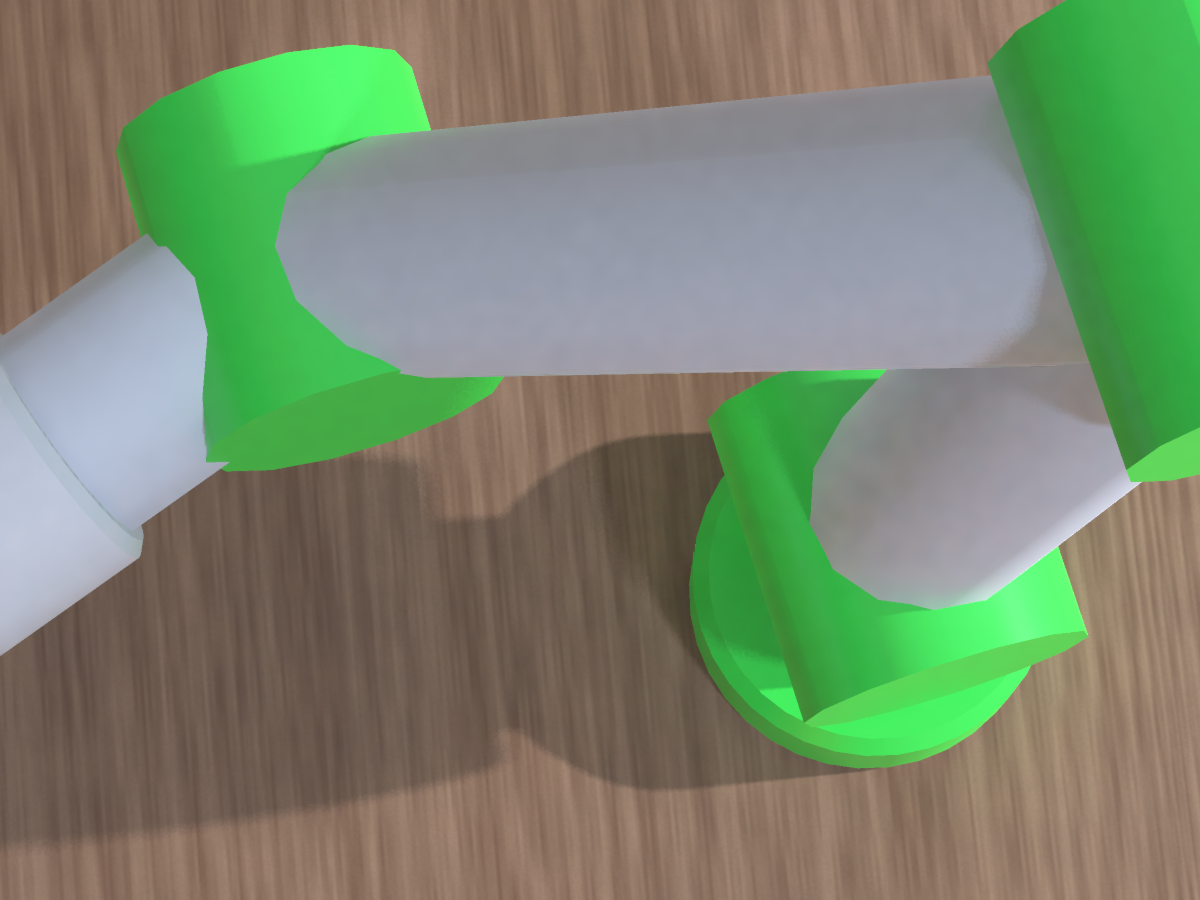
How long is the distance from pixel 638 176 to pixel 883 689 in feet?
0.585

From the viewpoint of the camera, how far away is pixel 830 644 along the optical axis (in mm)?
851

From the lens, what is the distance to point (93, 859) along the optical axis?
0.961 m

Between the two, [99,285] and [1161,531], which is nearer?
[99,285]

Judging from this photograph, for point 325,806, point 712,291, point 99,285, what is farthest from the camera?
point 325,806

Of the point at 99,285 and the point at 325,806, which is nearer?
the point at 99,285

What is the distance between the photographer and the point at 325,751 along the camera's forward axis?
968 mm

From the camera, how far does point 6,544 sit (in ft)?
2.685

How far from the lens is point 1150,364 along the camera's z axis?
24.38 inches

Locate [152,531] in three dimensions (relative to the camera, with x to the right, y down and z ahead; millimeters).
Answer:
(-121, 22, 980)

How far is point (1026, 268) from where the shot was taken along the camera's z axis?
649 millimetres

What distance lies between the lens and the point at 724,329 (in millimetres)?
716

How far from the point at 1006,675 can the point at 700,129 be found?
0.263 meters

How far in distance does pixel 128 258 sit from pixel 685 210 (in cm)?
17.4

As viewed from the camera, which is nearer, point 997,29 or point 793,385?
point 793,385

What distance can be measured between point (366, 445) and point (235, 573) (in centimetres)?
12.1

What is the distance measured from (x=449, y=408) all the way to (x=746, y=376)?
153mm

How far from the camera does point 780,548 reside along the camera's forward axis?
0.860 m

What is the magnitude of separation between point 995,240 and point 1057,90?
0.036 metres

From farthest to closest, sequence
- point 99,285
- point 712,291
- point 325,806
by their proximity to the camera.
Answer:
point 325,806, point 99,285, point 712,291

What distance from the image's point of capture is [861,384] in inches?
33.51

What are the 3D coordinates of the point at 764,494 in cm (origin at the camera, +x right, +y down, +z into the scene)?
(3.9, 1.1, 86.3)

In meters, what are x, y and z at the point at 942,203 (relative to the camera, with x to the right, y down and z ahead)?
(0.063, -0.045, 0.661)
